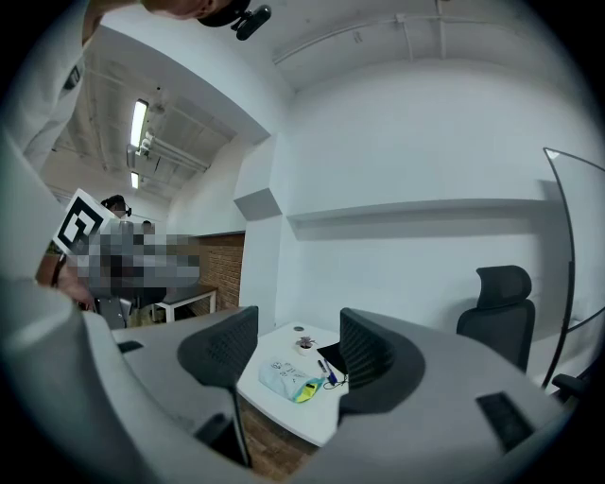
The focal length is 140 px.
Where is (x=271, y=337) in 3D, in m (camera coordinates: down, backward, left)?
(0.525, -0.661, 0.154)

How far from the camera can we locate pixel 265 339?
2.047ft

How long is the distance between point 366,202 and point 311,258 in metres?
0.52

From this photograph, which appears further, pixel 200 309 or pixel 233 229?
pixel 200 309

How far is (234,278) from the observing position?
147.9 cm

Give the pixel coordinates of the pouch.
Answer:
[286,378]

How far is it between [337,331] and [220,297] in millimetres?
1458

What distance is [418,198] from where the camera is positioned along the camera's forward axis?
561mm

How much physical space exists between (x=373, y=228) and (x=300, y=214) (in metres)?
0.47

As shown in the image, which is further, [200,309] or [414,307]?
[200,309]

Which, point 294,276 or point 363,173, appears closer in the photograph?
point 363,173

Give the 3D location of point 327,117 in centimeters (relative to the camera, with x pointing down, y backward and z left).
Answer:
(-99.1, -95.9, -21.9)

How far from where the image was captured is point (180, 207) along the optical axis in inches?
123.05

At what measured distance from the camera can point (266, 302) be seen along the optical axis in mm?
904

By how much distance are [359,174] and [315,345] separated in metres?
0.94

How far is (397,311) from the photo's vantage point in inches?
25.35

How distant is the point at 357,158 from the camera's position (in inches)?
30.22

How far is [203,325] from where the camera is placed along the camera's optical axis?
58 mm
